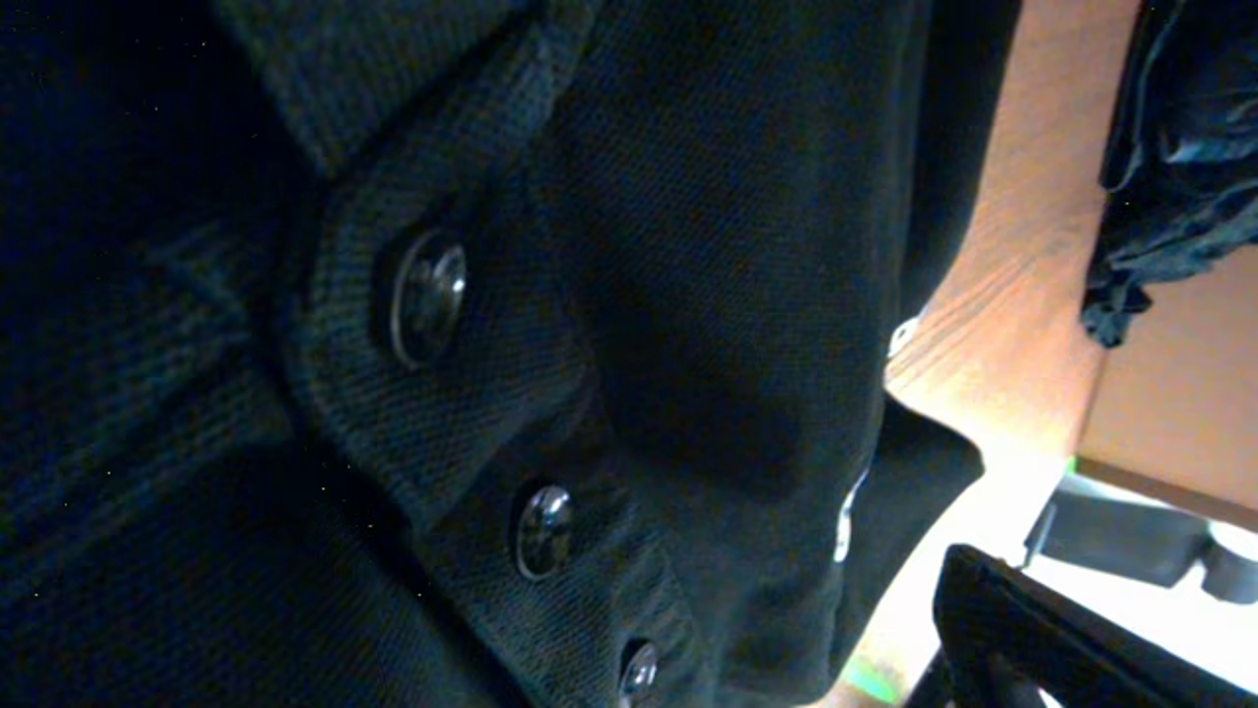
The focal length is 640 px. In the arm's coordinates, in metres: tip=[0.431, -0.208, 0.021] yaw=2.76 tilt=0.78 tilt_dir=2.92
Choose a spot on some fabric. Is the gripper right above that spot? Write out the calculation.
Fabric: at (692, 164)
Where the gripper would land: (624, 581)
Offset right in the image ≈ 0.007 m
Offset up in the image ≈ 0.060 m
Image right, in the arm's axes = (cos(yaw), sin(yaw)) = (cos(2.76), sin(2.76)) = (-0.928, 0.372)
Image up, in the arm's axes = (-sin(yaw), cos(yaw)) = (-0.372, -0.928)
Move = offset right × image right + offset up × image up = 0.007 × (-0.928, 0.372) + 0.060 × (-0.372, -0.928) = (-0.029, -0.053) m
Target = tip + move = (0.431, -0.208) + (-0.029, -0.053) = (0.402, -0.261) m
Length of the move = √((-0.029)² + (-0.053)²) = 0.060 m
Lined up (within 0.02 m)? 0.060 ≥ 0.02, so no
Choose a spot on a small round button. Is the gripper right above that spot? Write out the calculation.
Small round button: at (543, 528)
Where the gripper would land: (624, 581)
Offset right in the image ≈ -0.016 m
Offset up in the image ≈ 0.018 m
Image right, in the arm's axes = (cos(yaw), sin(yaw)) = (cos(2.76), sin(2.76)) = (-0.928, 0.372)
Image up, in the arm's axes = (-sin(yaw), cos(yaw)) = (-0.372, -0.928)
Move = offset right × image right + offset up × image up = -0.016 × (-0.928, 0.372) + 0.018 × (-0.372, -0.928) = (0.008, -0.023) m
Target = tip + move = (0.431, -0.208) + (0.008, -0.023) = (0.439, -0.231) m
Length of the move = √(0.008² + (-0.023)²) = 0.024 m
Lined up (within 0.02 m)? 0.024 ≥ 0.02, so no
